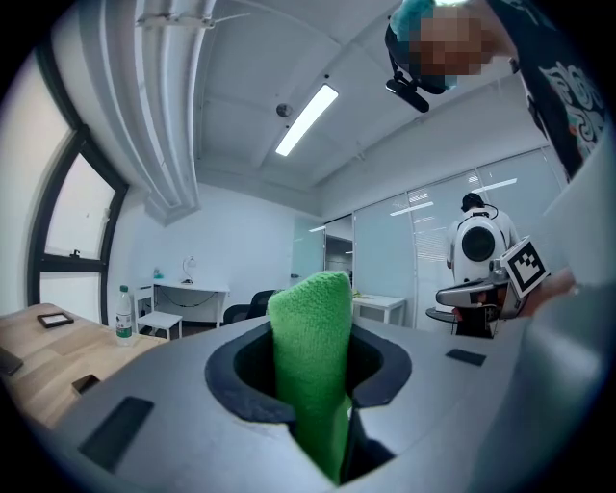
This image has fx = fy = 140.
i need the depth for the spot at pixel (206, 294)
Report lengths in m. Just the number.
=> 2.02
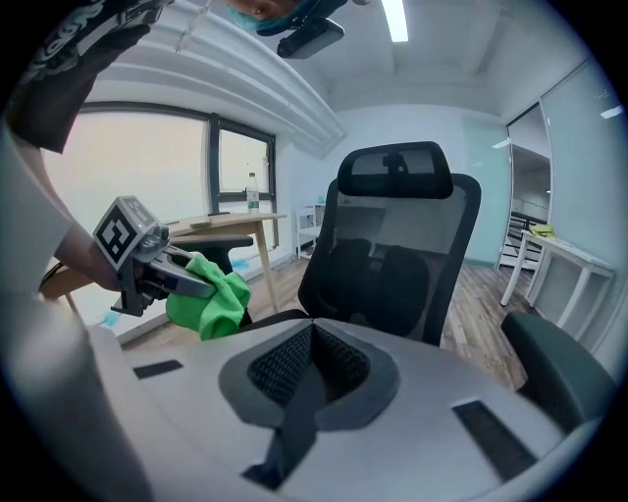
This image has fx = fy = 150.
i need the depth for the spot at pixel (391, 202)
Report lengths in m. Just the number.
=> 0.42
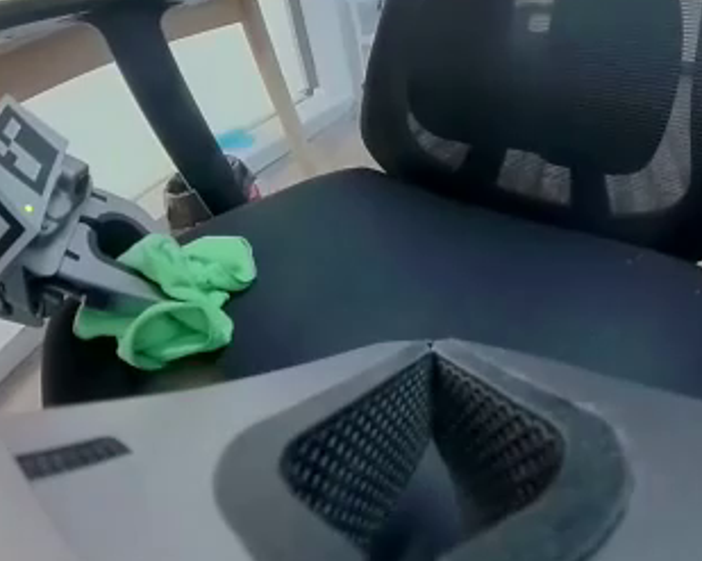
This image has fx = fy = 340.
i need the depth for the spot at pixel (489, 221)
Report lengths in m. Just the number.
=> 0.33
